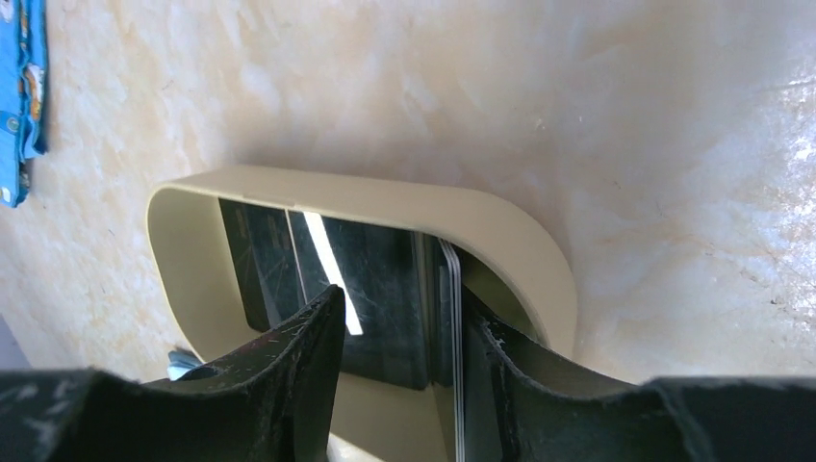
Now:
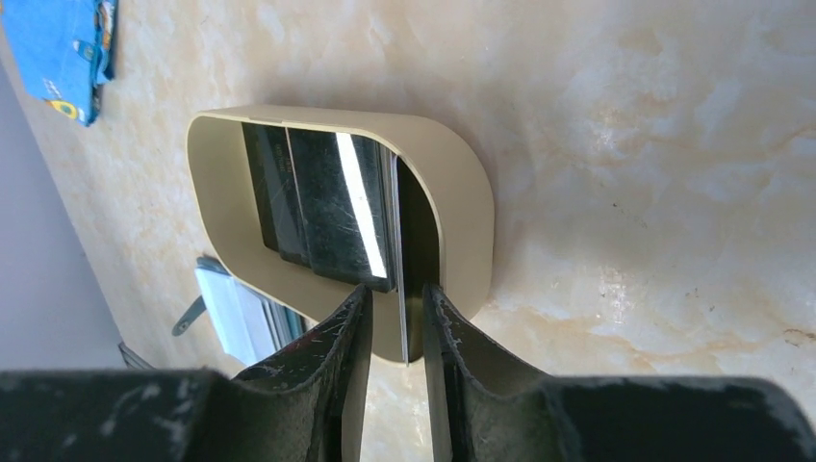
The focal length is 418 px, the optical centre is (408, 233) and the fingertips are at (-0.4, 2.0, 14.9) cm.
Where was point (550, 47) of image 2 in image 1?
[675, 113]
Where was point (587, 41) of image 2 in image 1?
[733, 106]
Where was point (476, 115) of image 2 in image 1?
[563, 195]
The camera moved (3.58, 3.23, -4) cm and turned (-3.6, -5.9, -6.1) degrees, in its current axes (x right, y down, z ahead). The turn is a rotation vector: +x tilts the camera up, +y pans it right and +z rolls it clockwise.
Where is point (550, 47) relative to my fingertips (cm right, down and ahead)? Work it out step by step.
Match in image 1: (675, 113)
Lens distortion: small
Corrected for the turn = (675, 113) rotated by (3.6, 5.9, 6.1) degrees = (760, 108)
Shift in x = 760 - 550 = 210 px
Pixels from centre = 760 - 408 = 352 px
Depth = (focal length × move right - pixels from centre × move ahead) / shift = (418 × 3.58 - 352 × (-4)) / 210 = (1496.44 - (-1408)) / 210 = 2904.44 / 210 = 13.8 cm
Right of the camera = (x - centre x) × depth / focal length = (550 - 408) × 13.8 / 418 = 4.7 cm
Down from the camera = (y - centre y) × depth / focal length = (47 - 233) × 13.8 / 418 = -6.1 cm
Offset = (right, down, depth) - fingertips = (4.7, -6.1, 13.8) - (-0.4, 2.0, 14.9) = (5.1, -8.1, -1.1) cm
If I closed now, would that point be between the fingertips? no
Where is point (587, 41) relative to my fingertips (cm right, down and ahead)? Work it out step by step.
Match in image 1: (733, 106)
Lens distortion: small
Corrected for the turn = (733, 106) rotated by (3.6, 5.9, 6.1) degrees = (831, 105)
Shift in x = 831 - 587 = 244 px
Pixels from centre = 831 - 408 = 423 px
Depth = (focal length × move right - pixels from centre × move ahead) / shift = (418 × 3.58 - 423 × (-4)) / 244 = (1496.44 - (-1692)) / 244 = 3188.44 / 244 = 13.1 cm
Right of the camera = (x - centre x) × depth / focal length = (587 - 408) × 13.1 / 418 = 5.6 cm
Down from the camera = (y - centre y) × depth / focal length = (41 - 233) × 13.1 / 418 = -6.0 cm
Offset = (right, down, depth) - fingertips = (5.6, -6.0, 13.1) - (-0.4, 2.0, 14.9) = (6.0, -8.0, -1.8) cm
If I closed now, would that point be between the fingertips? no
